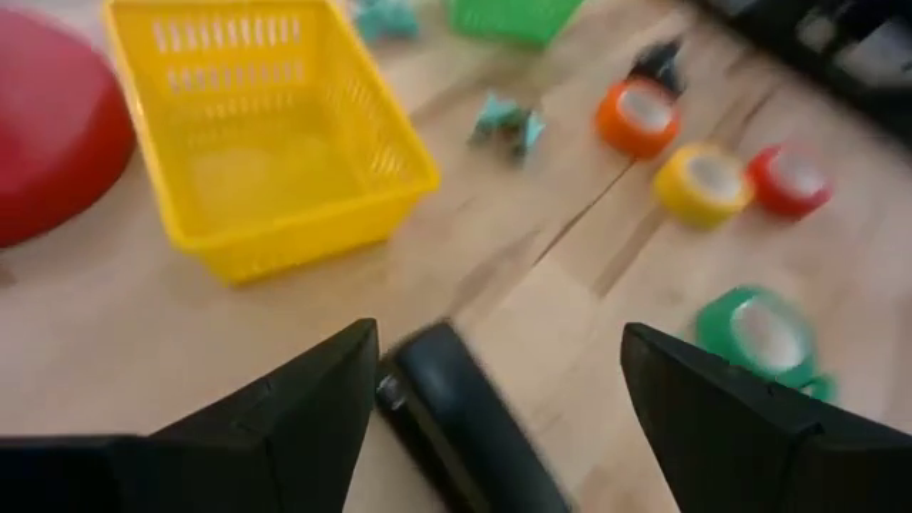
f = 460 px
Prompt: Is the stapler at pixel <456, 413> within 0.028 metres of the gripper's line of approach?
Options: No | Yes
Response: No

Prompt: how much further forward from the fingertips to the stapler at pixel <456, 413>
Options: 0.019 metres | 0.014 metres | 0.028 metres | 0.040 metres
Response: 0.040 metres

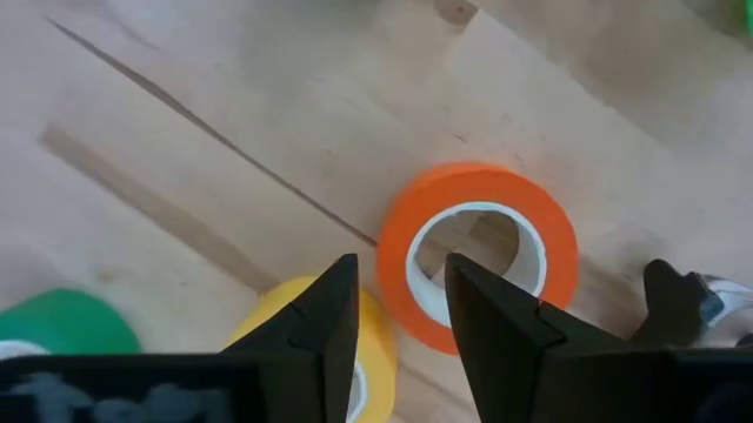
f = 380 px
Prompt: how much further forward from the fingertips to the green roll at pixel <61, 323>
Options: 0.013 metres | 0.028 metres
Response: 0.028 metres

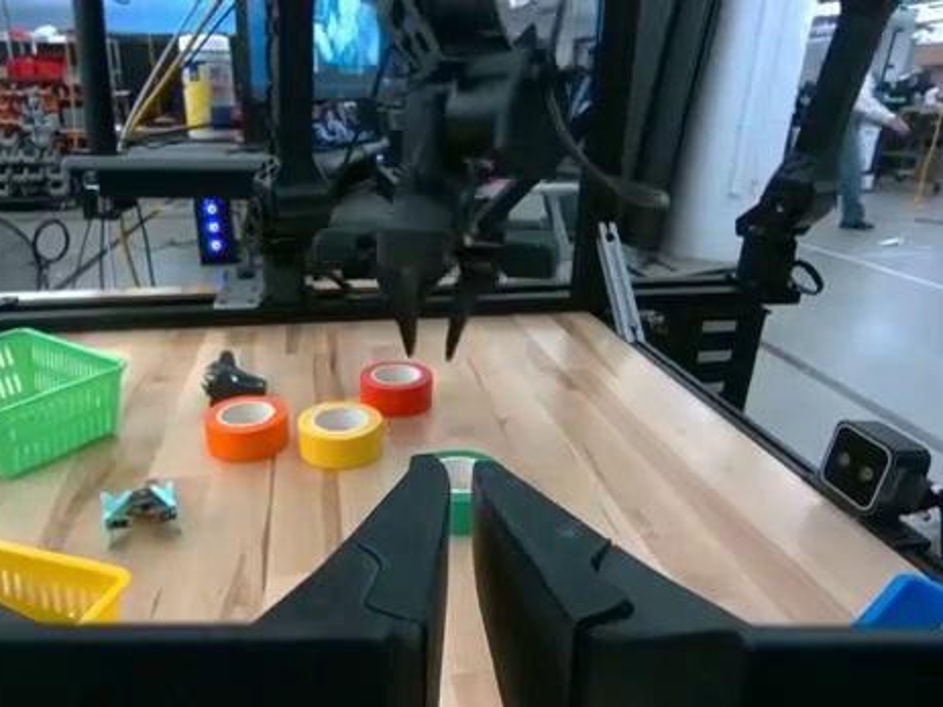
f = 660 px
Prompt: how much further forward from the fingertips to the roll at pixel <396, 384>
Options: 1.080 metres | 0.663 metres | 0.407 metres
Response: 0.407 metres

